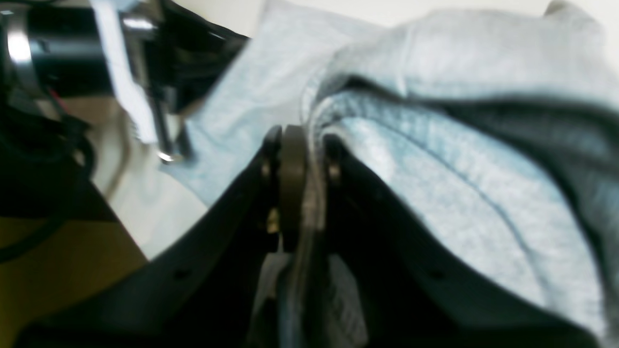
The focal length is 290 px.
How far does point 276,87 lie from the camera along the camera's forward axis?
0.213 meters

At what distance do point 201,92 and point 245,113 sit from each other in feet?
0.170

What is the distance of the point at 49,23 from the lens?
0.192 meters

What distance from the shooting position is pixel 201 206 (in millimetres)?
248

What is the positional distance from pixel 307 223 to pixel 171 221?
207 millimetres

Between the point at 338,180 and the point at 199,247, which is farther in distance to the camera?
the point at 338,180

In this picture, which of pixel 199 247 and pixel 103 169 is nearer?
pixel 199 247

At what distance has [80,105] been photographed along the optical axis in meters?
0.331

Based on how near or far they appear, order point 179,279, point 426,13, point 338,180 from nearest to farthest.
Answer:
point 179,279, point 338,180, point 426,13

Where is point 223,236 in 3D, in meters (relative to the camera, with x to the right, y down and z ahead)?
(-0.020, 0.014, 0.068)

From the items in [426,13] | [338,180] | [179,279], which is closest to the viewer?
[179,279]

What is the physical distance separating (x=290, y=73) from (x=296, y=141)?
0.127 m

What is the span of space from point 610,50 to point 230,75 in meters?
0.242

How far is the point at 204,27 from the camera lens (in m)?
0.238

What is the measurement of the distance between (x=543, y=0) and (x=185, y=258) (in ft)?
0.771

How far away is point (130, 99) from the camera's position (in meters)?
0.205

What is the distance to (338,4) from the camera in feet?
0.749

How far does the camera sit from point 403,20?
0.673ft

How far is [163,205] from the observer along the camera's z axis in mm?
268

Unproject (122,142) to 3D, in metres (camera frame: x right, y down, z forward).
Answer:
(-0.193, -0.033, 0.303)

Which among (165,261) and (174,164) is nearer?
(165,261)

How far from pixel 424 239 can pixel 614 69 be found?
0.170m

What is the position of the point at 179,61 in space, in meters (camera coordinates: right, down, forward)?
(-0.099, -0.086, 0.221)
